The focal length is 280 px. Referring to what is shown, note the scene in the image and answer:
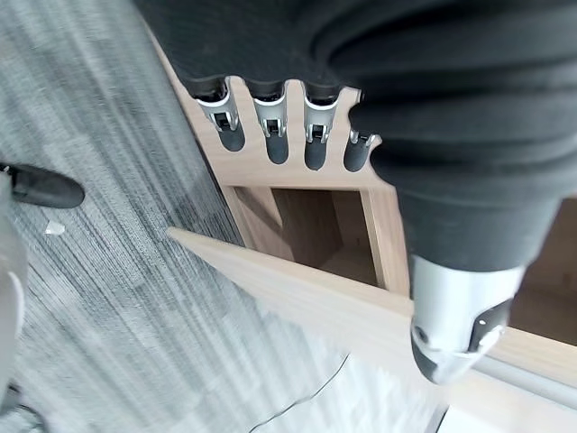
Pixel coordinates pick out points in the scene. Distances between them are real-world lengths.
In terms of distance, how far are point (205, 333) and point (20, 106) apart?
0.61 meters

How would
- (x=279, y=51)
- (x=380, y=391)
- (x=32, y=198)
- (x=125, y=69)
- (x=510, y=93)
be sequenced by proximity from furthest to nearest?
(x=380, y=391) → (x=125, y=69) → (x=32, y=198) → (x=279, y=51) → (x=510, y=93)

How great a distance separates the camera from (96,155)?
0.57m

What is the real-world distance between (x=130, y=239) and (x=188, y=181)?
185mm

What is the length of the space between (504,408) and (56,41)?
2.808ft

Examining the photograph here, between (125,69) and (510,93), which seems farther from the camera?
(125,69)

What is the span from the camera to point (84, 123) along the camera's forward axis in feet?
1.79

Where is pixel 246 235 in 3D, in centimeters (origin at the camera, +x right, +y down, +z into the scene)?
(-13.1, 1.1, 76.2)

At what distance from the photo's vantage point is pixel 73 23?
51.6 cm

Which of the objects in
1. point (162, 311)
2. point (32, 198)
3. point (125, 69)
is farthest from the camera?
point (162, 311)

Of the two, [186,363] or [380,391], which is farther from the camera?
[380,391]

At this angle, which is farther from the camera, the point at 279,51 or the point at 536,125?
the point at 279,51

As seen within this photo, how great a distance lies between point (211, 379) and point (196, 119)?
0.69 meters

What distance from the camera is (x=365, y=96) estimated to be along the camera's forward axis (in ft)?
0.20

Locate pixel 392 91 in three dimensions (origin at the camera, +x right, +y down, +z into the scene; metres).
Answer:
(0.019, -0.027, 0.054)

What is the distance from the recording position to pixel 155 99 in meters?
0.62

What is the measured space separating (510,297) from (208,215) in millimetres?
721

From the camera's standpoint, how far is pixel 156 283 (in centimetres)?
67.2

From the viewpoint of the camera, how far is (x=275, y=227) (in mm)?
785

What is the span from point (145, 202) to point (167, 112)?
0.685ft

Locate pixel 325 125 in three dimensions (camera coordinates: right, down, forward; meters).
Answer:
(0.017, -0.059, 0.157)

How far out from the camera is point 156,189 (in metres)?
0.65

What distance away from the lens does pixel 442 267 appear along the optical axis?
0.06m
